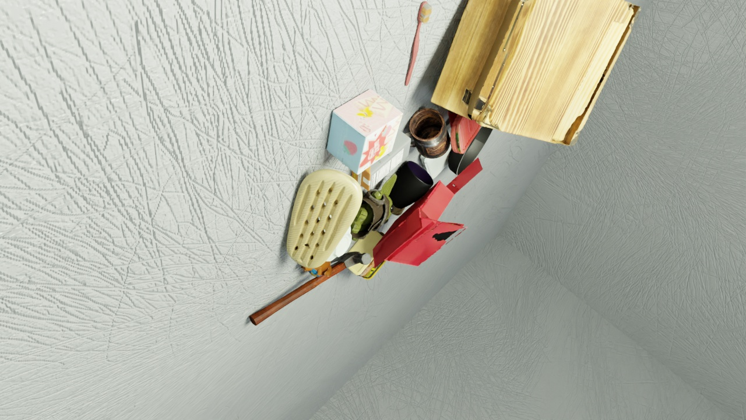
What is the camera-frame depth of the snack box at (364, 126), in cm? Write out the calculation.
Opposite edges: (386, 100), (338, 160)
Real span across the view ≈ 13.0 cm
Apparent span = √((386 - 338)² + (160 - 100)²) = 77 px
Focal length ≈ 530 px
Depth = focal length · real span / apparent span = 530 · 13.0 / 77 = 89.5 cm
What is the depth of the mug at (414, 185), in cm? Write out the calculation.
Opposite edges: (392, 206), (427, 171)
Real span across the view ≈ 12.0 cm
Apparent span = √((427 - 392)² + (206 - 171)²) = 49 px
Depth = focal length · real span / apparent span = 530 · 12.0 / 49 = 129.8 cm
